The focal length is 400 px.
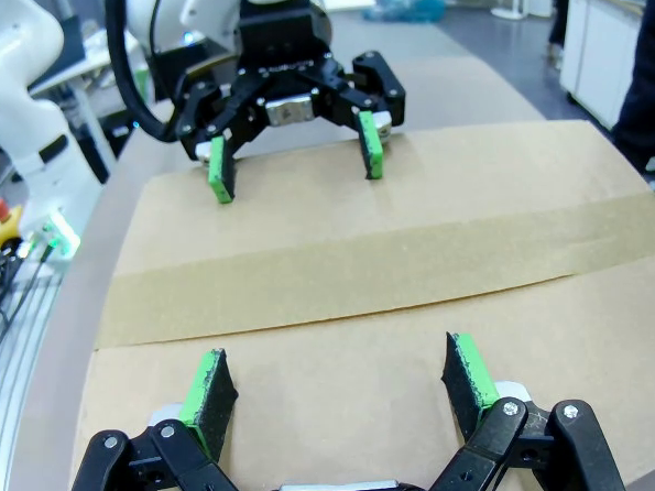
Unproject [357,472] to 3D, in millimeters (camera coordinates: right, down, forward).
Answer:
(10, 73, 116)

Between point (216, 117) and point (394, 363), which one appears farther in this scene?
point (216, 117)

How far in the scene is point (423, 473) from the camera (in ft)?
0.368

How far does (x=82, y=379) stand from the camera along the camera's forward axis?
0.914 ft

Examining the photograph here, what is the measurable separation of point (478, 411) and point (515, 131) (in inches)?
9.00

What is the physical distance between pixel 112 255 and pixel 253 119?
0.746 feet

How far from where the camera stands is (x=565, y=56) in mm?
2149

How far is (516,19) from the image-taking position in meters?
3.694

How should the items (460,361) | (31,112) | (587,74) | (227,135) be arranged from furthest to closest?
(587,74), (31,112), (227,135), (460,361)

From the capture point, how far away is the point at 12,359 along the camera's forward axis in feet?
1.499

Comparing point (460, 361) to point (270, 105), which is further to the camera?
point (270, 105)

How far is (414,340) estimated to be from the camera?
0.149m

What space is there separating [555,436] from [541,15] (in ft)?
17.602

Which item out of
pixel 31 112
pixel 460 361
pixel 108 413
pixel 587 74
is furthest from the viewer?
pixel 587 74

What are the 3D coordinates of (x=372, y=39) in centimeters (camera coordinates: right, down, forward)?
(39.2, -178.1, 315.3)

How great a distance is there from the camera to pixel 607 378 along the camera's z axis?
123mm

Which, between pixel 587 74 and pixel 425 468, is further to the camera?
pixel 587 74

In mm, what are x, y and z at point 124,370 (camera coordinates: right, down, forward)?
(-86, 52, 150)

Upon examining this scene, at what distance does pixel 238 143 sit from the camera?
26.2cm

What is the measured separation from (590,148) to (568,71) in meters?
2.627

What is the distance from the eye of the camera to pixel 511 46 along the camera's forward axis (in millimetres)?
2979

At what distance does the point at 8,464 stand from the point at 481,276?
56.6cm

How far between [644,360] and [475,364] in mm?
87
